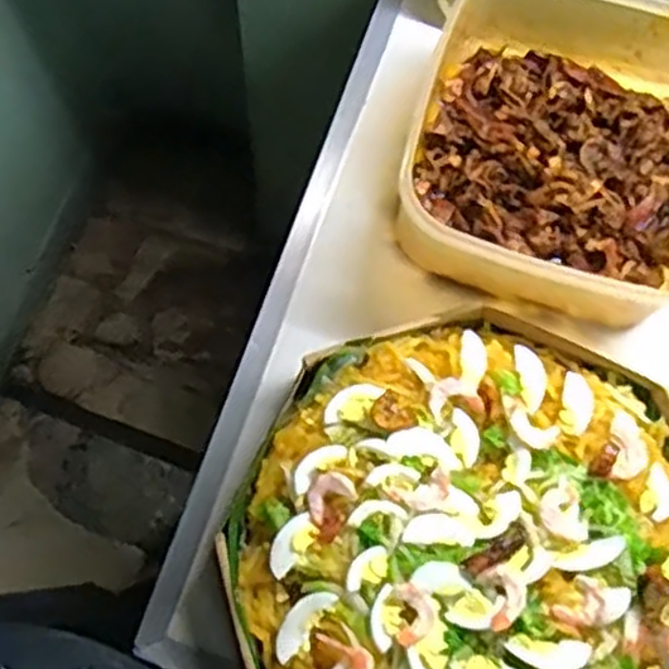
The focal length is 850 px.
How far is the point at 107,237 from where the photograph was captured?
1.381m

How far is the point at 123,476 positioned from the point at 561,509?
87.7 cm

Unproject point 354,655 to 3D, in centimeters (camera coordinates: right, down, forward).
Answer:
(1.0, 18.6, 50.9)

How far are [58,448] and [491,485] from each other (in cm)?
90.6

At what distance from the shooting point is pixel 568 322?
630 millimetres

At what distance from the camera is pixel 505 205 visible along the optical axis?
621 mm

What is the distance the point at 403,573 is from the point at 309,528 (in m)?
0.062

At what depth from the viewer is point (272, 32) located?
2.714ft

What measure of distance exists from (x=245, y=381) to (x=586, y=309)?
243 millimetres

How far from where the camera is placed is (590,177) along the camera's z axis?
61.5 cm

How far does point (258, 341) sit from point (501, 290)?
0.577ft

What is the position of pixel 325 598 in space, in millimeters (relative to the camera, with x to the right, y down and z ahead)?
(-8, 160, 526)

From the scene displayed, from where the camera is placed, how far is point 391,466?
54.2 centimetres

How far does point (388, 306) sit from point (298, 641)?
240 millimetres

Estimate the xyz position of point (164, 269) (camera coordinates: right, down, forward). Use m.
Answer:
(-0.283, -0.109, 1.376)

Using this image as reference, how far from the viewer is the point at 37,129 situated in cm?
108.9

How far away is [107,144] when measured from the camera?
4.330ft

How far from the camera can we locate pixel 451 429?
55.4 centimetres
